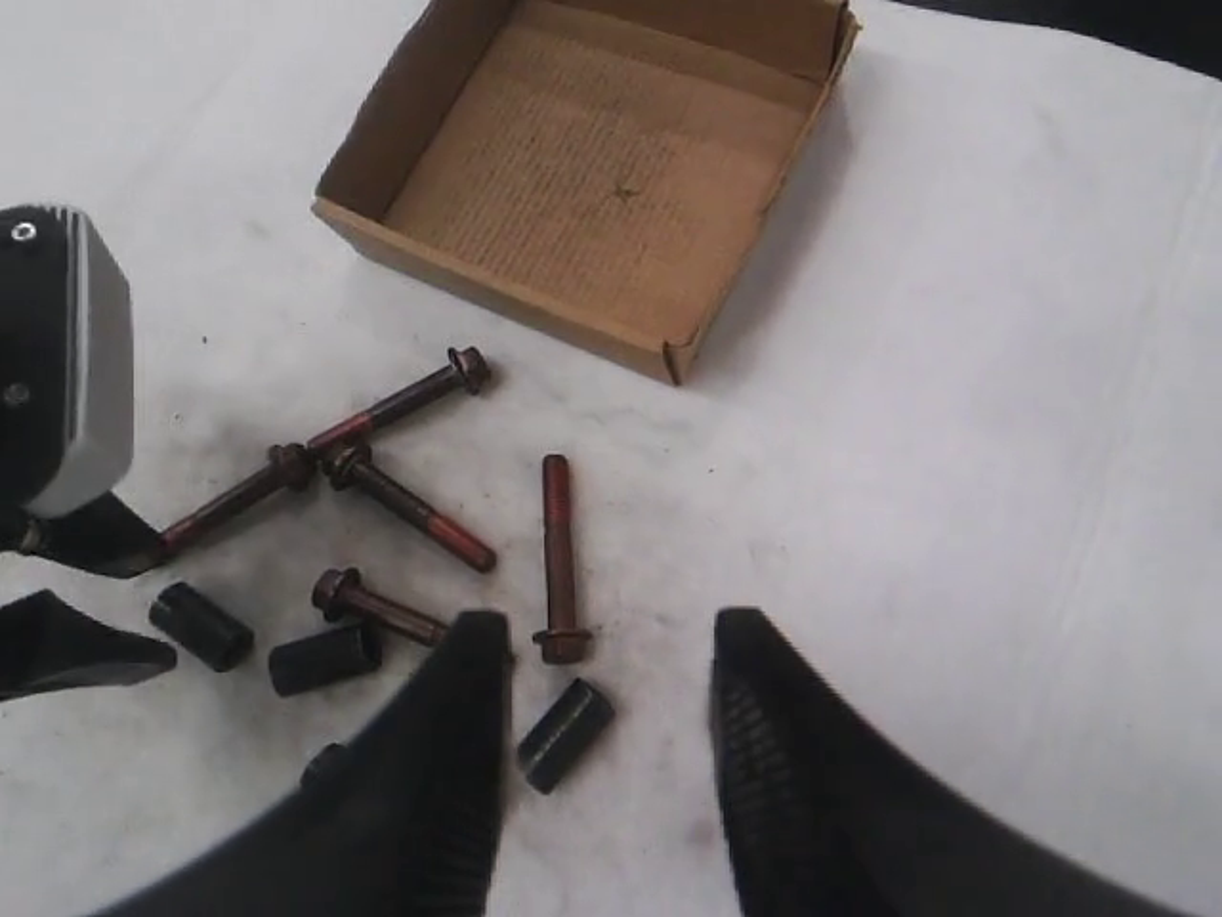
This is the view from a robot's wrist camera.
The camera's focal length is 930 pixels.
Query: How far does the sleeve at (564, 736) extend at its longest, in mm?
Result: Approximately 36 millimetres
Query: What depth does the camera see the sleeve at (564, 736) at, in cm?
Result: Approximately 30.5 centimetres
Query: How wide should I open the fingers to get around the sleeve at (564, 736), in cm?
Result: Approximately 1.7 centimetres
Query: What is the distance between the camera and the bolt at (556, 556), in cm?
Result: Approximately 32.8 centimetres
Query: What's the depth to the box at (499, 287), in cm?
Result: Approximately 33.3 centimetres
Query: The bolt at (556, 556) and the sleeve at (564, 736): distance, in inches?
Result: Approximately 2.3 inches
